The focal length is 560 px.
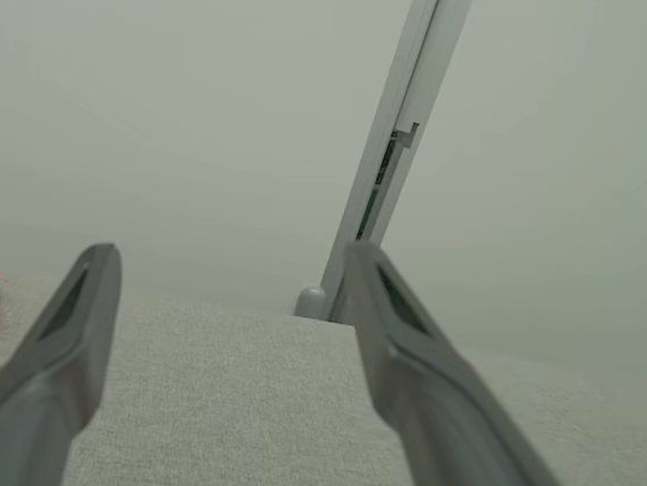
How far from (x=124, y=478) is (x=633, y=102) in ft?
2.608

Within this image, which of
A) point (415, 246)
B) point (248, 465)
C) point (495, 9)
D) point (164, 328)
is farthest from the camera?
point (415, 246)

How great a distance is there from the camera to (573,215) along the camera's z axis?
845 millimetres

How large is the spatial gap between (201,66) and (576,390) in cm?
51.9

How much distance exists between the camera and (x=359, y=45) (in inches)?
27.47

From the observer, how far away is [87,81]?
2.114 ft

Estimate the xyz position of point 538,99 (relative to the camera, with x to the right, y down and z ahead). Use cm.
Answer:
(27.9, -18.8, 76.7)

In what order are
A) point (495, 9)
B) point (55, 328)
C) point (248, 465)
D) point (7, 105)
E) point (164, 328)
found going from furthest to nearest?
1. point (495, 9)
2. point (7, 105)
3. point (164, 328)
4. point (248, 465)
5. point (55, 328)

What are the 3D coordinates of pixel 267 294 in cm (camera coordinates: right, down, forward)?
(-8.0, 7.5, 80.8)

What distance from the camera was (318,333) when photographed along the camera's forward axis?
18.21 inches

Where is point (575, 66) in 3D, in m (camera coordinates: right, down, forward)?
(0.322, -0.228, 0.758)

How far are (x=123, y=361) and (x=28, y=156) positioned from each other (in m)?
0.450

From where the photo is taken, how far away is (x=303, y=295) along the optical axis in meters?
0.817

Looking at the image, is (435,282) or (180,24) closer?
(180,24)

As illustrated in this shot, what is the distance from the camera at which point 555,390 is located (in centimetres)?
48.7

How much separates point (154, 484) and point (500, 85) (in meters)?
0.660

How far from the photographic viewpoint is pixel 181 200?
2.391 ft

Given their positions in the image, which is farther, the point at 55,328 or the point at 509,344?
the point at 509,344

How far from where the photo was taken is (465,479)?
6.8 cm

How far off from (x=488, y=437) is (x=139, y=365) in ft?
0.997

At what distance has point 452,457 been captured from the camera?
70 millimetres

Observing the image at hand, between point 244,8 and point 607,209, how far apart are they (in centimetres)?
57.9

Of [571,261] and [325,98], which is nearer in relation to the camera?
[325,98]
